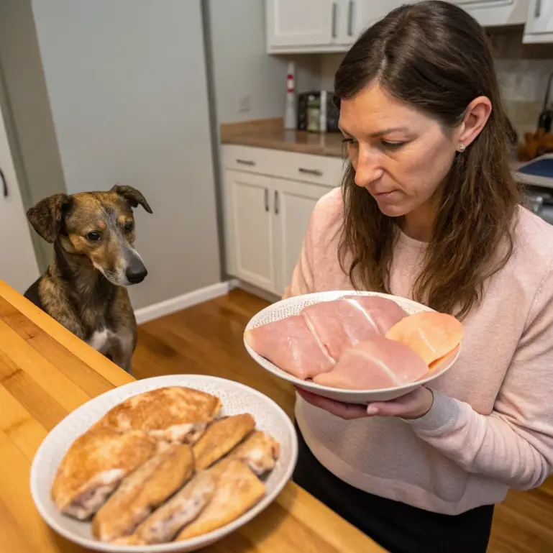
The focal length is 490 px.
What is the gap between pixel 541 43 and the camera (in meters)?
2.26

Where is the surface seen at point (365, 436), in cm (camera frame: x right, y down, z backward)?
(18, 32, -99)

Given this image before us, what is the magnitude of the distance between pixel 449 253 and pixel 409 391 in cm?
39

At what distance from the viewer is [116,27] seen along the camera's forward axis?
7.93ft

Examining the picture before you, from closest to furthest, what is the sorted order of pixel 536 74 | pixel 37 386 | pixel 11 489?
pixel 11 489 < pixel 37 386 < pixel 536 74

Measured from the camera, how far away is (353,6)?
98.8 inches

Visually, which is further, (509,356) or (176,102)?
(176,102)

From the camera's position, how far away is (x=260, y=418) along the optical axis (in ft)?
2.07

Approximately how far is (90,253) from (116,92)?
3.93 feet

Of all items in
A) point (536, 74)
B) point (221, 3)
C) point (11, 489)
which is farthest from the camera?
point (221, 3)

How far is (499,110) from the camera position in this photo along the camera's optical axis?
2.86 ft

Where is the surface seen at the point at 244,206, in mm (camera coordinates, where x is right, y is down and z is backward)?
(-202, -436, -3092)

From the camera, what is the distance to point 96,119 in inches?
97.0

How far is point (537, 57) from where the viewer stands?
2348mm

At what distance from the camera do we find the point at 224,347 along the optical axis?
8.94ft

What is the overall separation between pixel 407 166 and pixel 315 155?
5.89 feet

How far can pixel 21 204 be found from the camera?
108 inches

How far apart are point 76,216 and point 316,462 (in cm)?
114

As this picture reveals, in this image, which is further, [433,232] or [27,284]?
[27,284]

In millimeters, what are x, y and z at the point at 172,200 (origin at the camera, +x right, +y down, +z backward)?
(-610, -442, -2895)

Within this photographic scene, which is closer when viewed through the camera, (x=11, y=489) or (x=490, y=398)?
(x=11, y=489)

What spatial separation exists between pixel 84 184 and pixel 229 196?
0.95m

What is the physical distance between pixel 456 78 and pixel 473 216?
0.78ft
